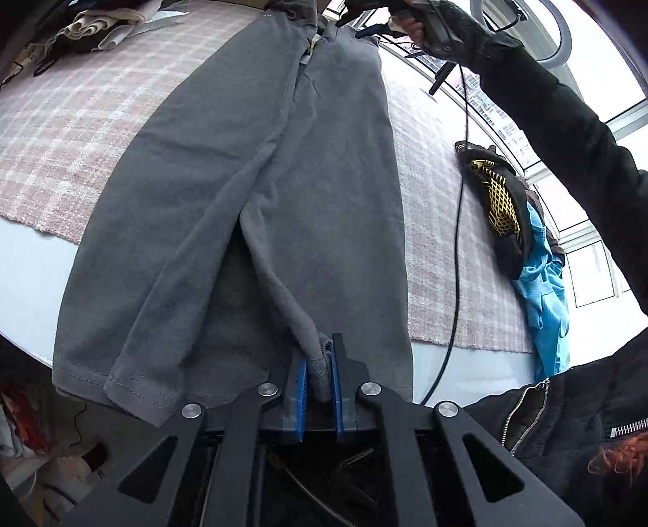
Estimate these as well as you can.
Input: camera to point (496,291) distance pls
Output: 282 millimetres
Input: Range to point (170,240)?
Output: 122 millimetres
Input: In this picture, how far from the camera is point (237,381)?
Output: 122 millimetres
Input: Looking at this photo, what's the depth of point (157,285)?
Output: 110 millimetres
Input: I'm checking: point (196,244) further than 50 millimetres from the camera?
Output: yep
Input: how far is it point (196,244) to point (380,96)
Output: 276 millimetres
